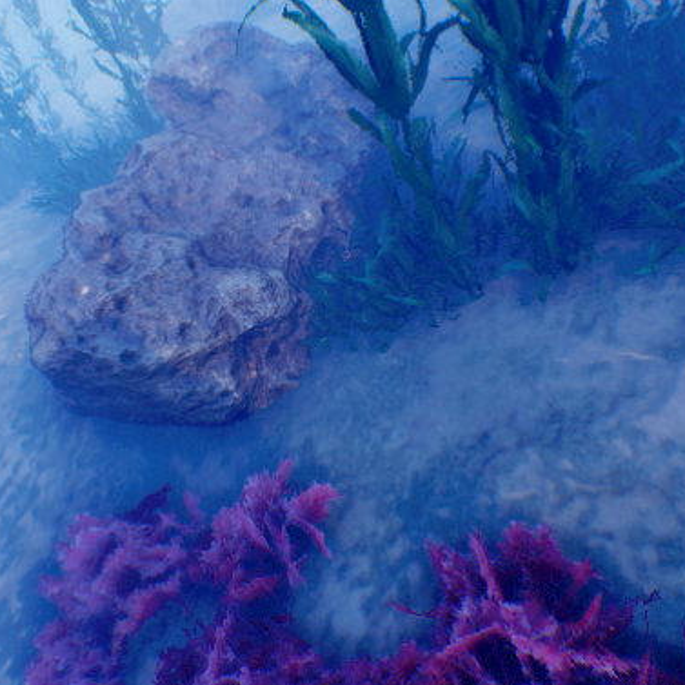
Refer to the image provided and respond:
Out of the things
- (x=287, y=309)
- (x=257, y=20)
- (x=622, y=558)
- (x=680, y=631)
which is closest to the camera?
(x=680, y=631)

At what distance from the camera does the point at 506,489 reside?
4805 millimetres

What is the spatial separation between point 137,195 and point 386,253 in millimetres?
3291

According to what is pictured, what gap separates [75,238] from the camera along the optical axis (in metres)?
6.56

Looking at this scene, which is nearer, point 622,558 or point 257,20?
point 622,558

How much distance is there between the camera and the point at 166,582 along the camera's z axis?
17.3 ft

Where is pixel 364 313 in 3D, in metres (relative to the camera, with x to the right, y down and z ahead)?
(0.21, -0.36, 6.79)

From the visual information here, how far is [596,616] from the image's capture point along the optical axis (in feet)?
12.0

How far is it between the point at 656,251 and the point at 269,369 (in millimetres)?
4018

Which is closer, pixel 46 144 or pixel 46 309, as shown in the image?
pixel 46 309

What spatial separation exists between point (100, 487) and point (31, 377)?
2.25m

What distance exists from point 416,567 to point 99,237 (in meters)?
4.92

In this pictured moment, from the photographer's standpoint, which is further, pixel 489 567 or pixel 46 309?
pixel 46 309

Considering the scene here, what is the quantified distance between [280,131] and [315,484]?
5.22 metres

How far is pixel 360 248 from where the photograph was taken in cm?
701

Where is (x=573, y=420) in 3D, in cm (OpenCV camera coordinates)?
(181, 60, 504)

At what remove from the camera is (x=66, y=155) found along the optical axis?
49.1 feet

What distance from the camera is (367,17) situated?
14.8 ft

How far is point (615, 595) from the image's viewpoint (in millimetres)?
4000

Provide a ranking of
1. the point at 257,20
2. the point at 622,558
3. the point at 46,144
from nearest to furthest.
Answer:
the point at 622,558
the point at 46,144
the point at 257,20

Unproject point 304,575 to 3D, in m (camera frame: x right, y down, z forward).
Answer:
(-0.35, 1.90, 5.01)

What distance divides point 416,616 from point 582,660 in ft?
3.91

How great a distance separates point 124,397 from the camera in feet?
22.1
